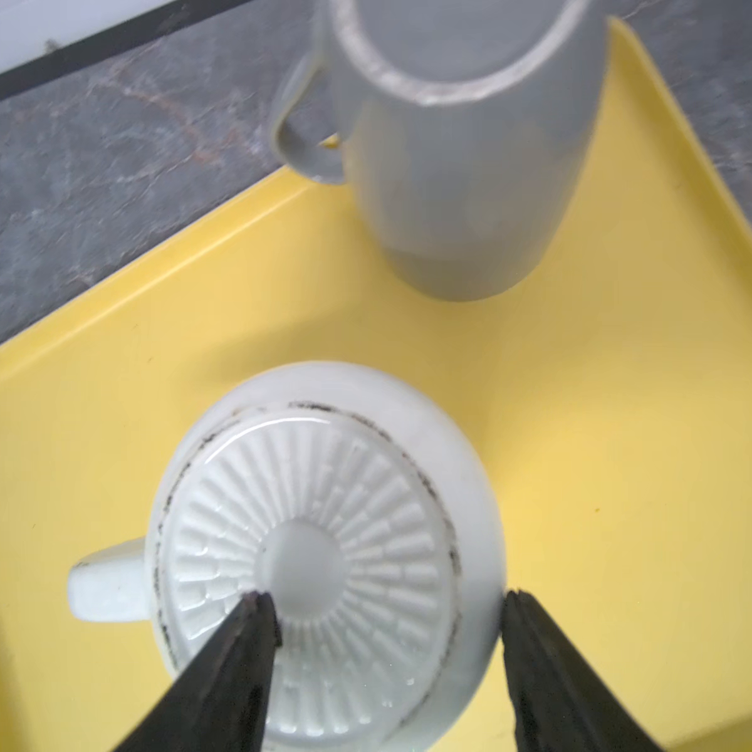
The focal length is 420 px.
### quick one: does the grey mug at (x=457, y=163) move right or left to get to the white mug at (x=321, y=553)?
Left

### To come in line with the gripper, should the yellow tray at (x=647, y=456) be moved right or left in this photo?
Left

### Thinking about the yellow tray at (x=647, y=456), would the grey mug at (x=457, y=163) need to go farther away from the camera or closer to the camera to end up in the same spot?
Farther

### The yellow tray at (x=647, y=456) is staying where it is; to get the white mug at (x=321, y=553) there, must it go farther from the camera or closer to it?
Farther

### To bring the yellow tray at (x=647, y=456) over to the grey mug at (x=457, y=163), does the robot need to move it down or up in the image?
Up

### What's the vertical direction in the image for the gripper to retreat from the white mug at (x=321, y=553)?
Down

